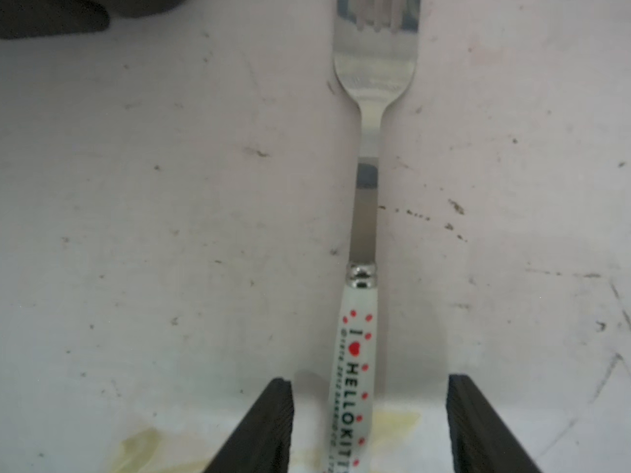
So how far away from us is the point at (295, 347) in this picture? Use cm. About 10.6 centimeters
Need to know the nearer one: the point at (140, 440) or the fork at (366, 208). The fork at (366, 208)
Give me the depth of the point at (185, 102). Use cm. About 9.9 centimeters
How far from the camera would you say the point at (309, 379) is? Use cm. About 10.8 centimeters
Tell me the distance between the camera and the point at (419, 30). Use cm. About 8.6 centimeters
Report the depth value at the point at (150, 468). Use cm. About 12.0 centimeters
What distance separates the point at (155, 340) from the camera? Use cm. About 11.3 centimeters
